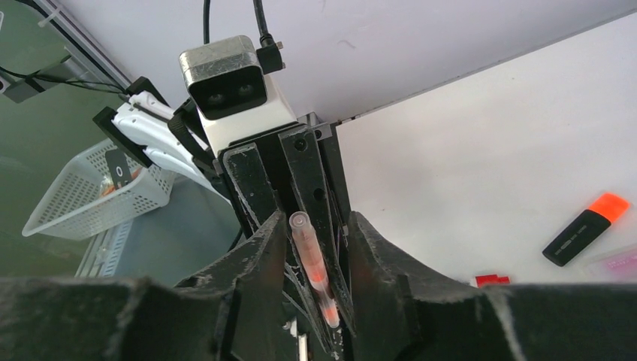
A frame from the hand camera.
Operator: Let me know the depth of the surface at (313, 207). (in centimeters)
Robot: About 19.3 cm.
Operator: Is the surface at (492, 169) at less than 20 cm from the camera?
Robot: No.
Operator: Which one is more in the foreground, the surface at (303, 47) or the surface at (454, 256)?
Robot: The surface at (454, 256).
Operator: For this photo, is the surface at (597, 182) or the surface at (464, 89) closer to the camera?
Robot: The surface at (597, 182).
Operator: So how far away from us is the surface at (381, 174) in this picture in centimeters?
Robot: About 53.6 cm.
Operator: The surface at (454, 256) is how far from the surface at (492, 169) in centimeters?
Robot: About 14.5 cm.
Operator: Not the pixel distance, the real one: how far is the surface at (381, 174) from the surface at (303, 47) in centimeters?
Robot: About 28.2 cm.
